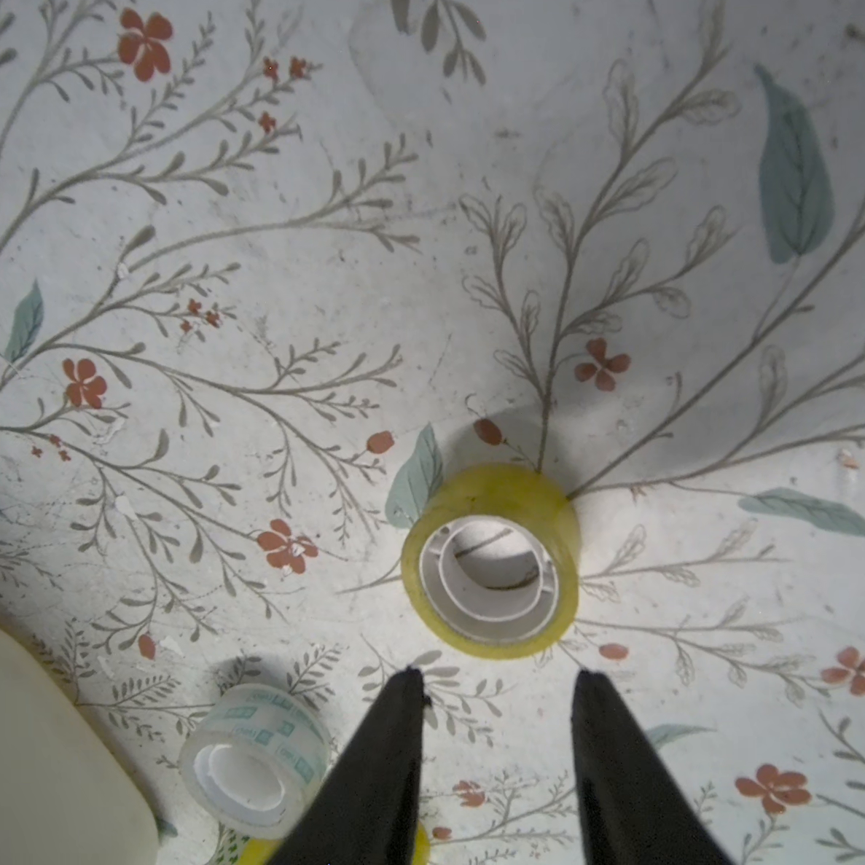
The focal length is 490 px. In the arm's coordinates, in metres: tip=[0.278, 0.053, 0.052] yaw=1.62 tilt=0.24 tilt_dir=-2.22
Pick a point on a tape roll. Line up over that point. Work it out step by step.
Tape roll: at (492, 547)
Spot straight below the gripper: (531, 587)
Gap right in the image ≈ -0.013 m
Gap up in the image ≈ 0.002 m
Image right, in the arm's axes = (cos(yaw), sin(yaw)) = (cos(1.62), sin(1.62)) = (-0.049, 0.999)
Image up, in the arm's axes = (-sin(yaw), cos(yaw)) = (-0.999, -0.049)
Move = gap right * image right + gap up * image up = -0.013 * (-0.049, 0.999) + 0.002 * (-0.999, -0.049) = (-0.001, -0.013) m
Target = tip + move = (0.278, 0.053) + (-0.001, -0.013) = (0.277, 0.040) m
Length of the move = sqrt((-0.001)^2 + (-0.013)^2) = 0.013 m
Lined up before moving (within 0.02 m)? 0.013 < 0.02, so yes
